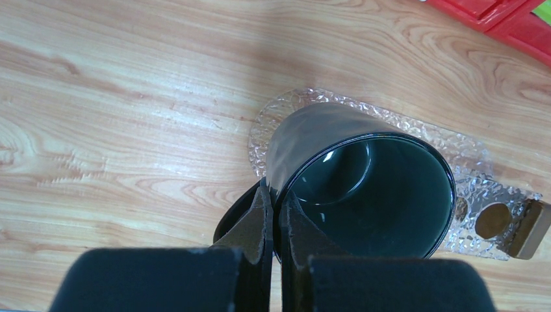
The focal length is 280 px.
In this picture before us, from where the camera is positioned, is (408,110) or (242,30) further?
(408,110)

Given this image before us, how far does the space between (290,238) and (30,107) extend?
27.6 centimetres

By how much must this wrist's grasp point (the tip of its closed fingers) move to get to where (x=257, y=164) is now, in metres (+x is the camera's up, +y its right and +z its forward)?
(0.012, -0.022, 0.135)

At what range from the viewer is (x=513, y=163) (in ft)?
1.10

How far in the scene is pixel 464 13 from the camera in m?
0.24

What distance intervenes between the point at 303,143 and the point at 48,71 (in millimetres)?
237

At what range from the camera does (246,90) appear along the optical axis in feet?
0.86

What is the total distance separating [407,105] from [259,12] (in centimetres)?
17.4

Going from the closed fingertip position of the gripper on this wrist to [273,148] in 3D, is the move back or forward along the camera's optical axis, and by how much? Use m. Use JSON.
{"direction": "forward", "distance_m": 0.020}

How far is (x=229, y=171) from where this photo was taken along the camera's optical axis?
0.929ft

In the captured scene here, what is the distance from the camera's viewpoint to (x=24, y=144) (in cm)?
24.5

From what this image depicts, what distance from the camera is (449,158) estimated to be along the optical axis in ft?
1.05

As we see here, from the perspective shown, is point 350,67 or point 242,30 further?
point 350,67

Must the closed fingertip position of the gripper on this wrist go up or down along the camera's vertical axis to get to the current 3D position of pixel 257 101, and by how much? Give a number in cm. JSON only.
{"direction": "up", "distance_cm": 7.1}

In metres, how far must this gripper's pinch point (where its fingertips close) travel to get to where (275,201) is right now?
0.03

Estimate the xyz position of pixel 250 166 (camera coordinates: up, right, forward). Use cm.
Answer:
(-0.8, -3.0, 28.5)

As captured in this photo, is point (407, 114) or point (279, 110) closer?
point (279, 110)

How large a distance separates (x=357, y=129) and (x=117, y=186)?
242mm

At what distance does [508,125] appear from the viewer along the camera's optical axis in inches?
12.59

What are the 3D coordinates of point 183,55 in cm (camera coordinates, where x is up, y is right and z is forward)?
(9.0, -8.5, 24.5)

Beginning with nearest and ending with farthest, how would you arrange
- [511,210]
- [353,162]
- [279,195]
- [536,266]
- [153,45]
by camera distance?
[279,195] < [353,162] < [153,45] < [511,210] < [536,266]

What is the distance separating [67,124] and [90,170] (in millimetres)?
45

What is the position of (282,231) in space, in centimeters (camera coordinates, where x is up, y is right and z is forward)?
(-2.3, 0.1, 8.7)

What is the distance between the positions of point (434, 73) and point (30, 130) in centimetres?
38.5

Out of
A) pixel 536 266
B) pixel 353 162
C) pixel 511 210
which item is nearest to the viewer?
pixel 353 162

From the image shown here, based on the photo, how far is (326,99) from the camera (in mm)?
277

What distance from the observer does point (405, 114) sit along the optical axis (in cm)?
29.5
